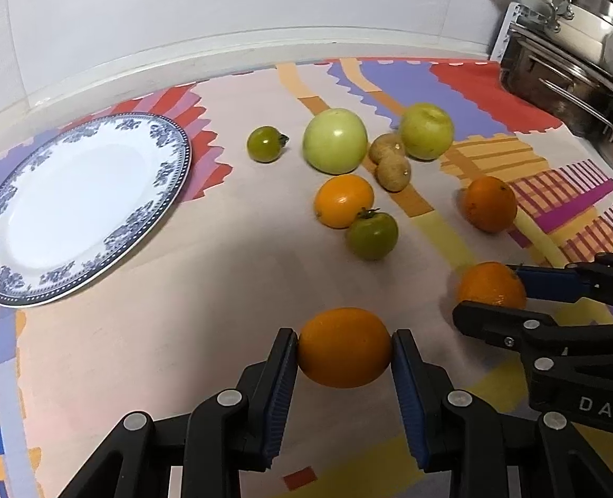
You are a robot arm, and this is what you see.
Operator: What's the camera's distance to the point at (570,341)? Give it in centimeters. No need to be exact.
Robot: Approximately 8 cm.
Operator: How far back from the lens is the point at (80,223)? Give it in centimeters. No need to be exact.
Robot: Approximately 20 cm.
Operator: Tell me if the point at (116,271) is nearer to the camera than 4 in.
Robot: No.
